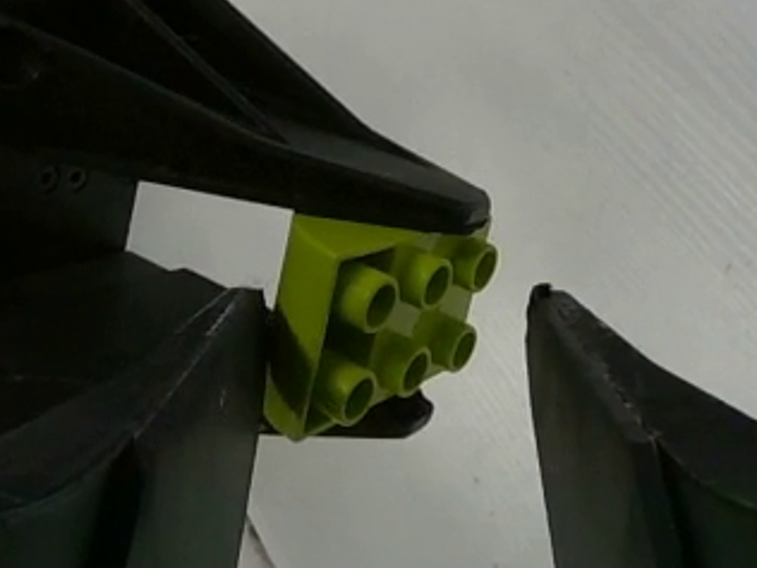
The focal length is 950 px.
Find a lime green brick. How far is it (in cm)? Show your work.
Position in the image: (372, 300)
Edge pixels: (376, 404), (388, 227)
Apparent span = √((388 − 376)² + (404 − 227)²) = 177 px
True span ≈ 2.8 cm
Distance = focal length × true span ÷ apparent span = 950 × 2.8 ÷ 177 = 15.0 cm
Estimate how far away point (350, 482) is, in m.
0.44
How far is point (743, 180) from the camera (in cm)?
35.2
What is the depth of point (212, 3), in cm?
19.0
